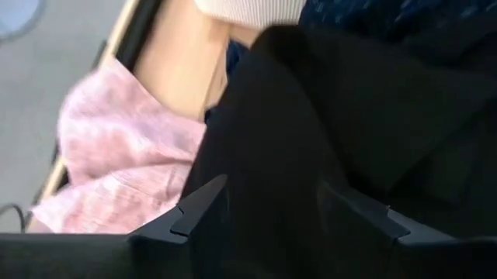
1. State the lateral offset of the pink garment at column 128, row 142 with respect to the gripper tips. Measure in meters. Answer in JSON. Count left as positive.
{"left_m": 0.122}
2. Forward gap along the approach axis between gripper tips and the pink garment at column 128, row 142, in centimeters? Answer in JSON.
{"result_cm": 11.7}
